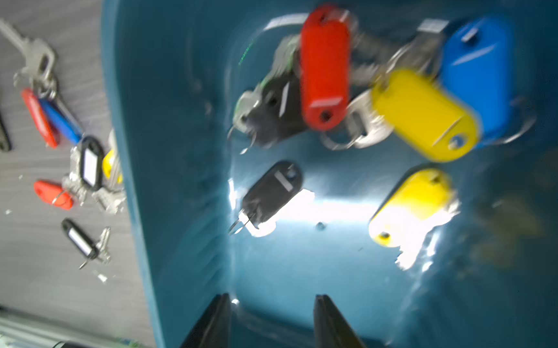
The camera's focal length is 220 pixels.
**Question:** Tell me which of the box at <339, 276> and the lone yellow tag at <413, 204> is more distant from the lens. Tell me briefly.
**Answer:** The box is further away.

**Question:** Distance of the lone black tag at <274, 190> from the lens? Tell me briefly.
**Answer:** I'd say 14.1 centimetres.

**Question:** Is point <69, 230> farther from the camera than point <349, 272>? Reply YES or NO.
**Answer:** YES

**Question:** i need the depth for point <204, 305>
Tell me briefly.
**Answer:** It's 14.9 centimetres away.

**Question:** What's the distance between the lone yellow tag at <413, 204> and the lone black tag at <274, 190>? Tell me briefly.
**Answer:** Best guess: 8.0 centimetres.

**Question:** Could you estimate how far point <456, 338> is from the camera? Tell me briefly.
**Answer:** Its depth is about 11.9 centimetres.

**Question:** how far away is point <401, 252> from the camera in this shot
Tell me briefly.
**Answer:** The camera is 13.3 centimetres from point <401, 252>.

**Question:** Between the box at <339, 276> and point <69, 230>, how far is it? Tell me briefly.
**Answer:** It comes to 28.4 centimetres.

